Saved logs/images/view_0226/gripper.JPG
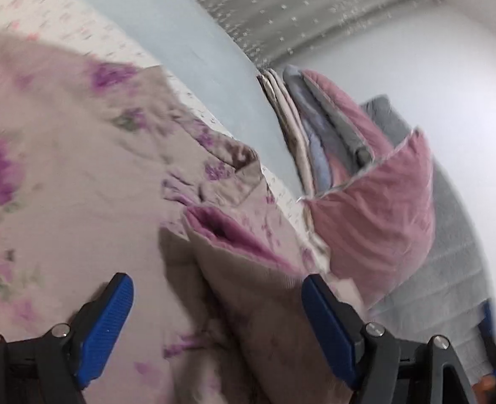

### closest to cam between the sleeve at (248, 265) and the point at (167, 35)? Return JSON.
{"result": "sleeve at (248, 265)"}

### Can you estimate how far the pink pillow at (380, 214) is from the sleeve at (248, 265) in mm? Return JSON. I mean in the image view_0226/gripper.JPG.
{"result_mm": 523}

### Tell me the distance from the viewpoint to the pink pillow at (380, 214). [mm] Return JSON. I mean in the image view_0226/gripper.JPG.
{"result_mm": 555}

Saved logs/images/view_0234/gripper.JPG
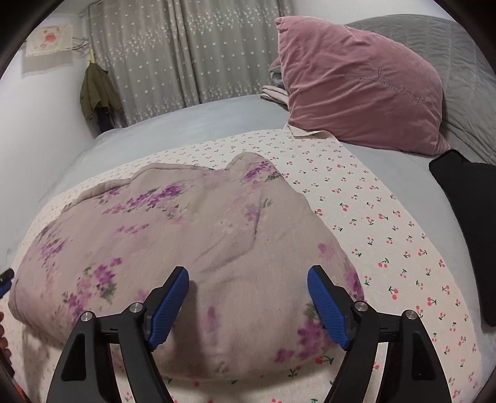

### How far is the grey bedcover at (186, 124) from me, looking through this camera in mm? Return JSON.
{"result_mm": 778}

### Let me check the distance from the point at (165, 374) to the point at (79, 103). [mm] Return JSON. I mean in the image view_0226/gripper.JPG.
{"result_mm": 159}

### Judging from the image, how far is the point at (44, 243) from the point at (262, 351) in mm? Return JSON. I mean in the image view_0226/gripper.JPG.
{"result_mm": 124}

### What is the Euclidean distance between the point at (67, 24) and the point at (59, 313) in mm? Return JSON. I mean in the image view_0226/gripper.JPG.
{"result_mm": 243}

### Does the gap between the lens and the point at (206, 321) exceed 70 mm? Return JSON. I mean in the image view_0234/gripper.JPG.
{"result": true}

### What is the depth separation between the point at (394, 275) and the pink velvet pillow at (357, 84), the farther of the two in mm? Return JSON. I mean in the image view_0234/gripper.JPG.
{"result_mm": 150}

